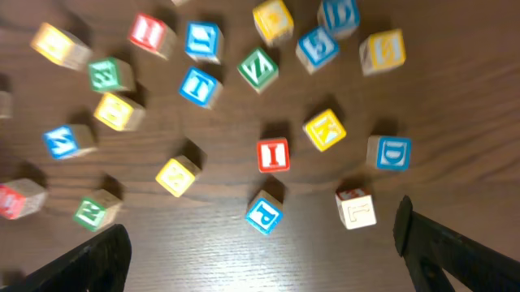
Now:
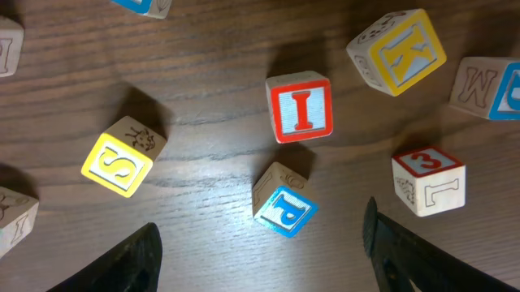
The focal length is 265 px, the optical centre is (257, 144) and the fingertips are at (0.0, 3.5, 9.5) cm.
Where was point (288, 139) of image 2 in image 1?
[266, 170]
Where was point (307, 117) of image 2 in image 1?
[276, 158]
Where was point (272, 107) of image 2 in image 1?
[258, 152]
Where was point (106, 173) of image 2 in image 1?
[168, 181]
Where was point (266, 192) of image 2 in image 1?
[253, 204]
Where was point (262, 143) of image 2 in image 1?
[255, 177]
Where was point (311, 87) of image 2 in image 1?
[277, 143]
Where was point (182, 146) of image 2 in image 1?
[210, 176]
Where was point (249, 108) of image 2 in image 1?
[248, 157]
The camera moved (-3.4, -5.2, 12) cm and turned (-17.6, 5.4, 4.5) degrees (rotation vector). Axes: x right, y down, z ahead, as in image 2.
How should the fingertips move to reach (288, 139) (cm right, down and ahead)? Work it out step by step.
Match in image 1: (266, 170)
Lens distortion: small
Without the rotation = (266, 170) rotated by (17.6, -5.4, -4.5) degrees = (240, 88)
Disparity in y = 88 − 139 = -51 px
Pixels from centre = 88 − 144 = -56 px
Depth = (focal length × move down − pixels from centre × move ahead) / disparity = (265 × (-5.2) − (-56) × 12) / (-51) = (-1378 − (-672)) / (-51) = -706 / (-51) = 13.8 cm
Right of the camera = (x − centre x) × depth / focal length = (288 − 257) × 13.8 / 265 = 1.6 cm
Down from the camera = (y − centre y) × depth / focal length = (139 − 144) × 13.8 / 265 = -0.3 cm
From the fingertips = (right, down, depth) − fingertips = (1.6, -0.3, 13.8) − (0.0, 3.5, 9.5) = (1.6, -3.8, 4.3) cm
If I closed now, would that point be between the fingertips? no
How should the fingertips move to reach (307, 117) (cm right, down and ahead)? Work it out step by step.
Match in image 1: (276, 158)
Lens distortion: small
Without the rotation = (276, 158) rotated by (17.6, -5.4, -4.5) degrees = (249, 75)
Disparity in x = 249 − 307 = -58 px
Pixels from centre = 249 − 257 = -8 px
Depth = (focal length × move right − pixels from centre × move ahead) / disparity = (265 × (-3.4) − (-8) × 12) / (-58) = (-901 − (-96)) / (-58) = -805 / (-58) = 13.9 cm
Right of the camera = (x − centre x) × depth / focal length = (307 − 257) × 13.9 / 265 = 2.6 cm
Down from the camera = (y − centre y) × depth / focal length = (117 − 144) × 13.9 / 265 = -1.4 cm
From the fingertips = (right, down, depth) − fingertips = (2.6, -1.4, 13.9) − (0.0, 3.5, 9.5) = (2.6, -4.9, 4.4) cm
If I closed now, would that point be between the fingertips? no
